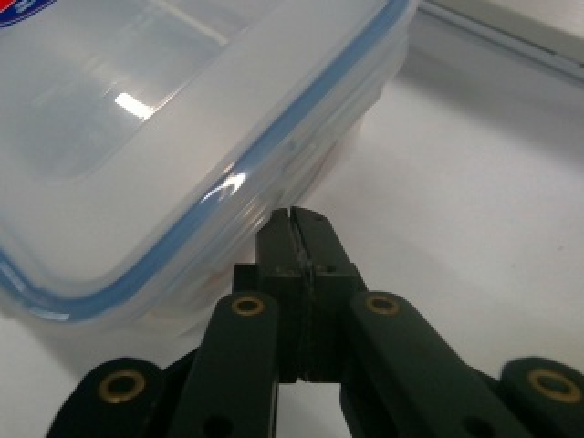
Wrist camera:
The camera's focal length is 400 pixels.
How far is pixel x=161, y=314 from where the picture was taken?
131 mm

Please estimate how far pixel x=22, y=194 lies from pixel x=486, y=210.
184 mm

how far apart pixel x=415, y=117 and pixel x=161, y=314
125 mm

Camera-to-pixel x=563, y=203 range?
152 mm

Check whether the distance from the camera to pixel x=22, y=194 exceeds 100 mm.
yes

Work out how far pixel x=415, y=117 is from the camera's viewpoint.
167 mm

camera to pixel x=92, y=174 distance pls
159 mm

